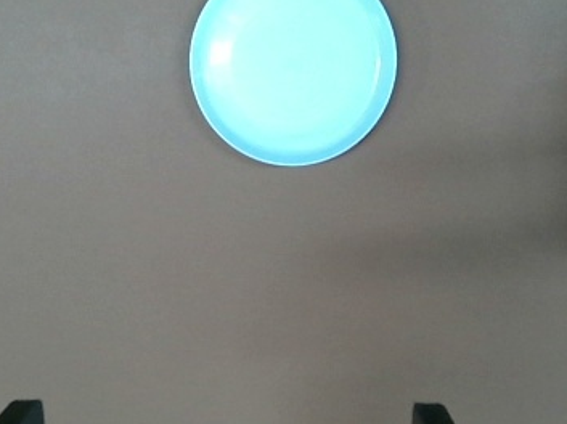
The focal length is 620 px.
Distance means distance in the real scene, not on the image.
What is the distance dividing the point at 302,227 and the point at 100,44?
0.258 metres

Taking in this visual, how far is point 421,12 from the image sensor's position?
566 millimetres

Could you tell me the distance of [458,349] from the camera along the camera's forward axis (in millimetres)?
626

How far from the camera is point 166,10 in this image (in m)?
0.568

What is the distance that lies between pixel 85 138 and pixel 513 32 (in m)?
0.410

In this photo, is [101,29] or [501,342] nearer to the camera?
[101,29]

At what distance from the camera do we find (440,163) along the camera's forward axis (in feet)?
1.939

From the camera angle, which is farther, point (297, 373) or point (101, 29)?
point (297, 373)

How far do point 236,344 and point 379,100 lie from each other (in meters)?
0.278

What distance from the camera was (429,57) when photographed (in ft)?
1.880

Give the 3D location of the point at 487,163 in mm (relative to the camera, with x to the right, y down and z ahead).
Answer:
(192, -46, 590)

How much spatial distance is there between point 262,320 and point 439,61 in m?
0.300

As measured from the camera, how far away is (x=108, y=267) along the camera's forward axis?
616 millimetres

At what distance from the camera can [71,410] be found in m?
0.646

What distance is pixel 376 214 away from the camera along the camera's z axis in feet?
1.973

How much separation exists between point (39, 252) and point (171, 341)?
0.520 feet

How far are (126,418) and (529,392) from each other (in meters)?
0.413

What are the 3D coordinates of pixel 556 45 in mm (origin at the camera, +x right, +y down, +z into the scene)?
(249, -152, 569)

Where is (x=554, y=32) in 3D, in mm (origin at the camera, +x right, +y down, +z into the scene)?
(246, -163, 567)

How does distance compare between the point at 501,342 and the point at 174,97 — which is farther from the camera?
the point at 501,342

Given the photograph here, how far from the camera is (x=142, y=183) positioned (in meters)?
0.599
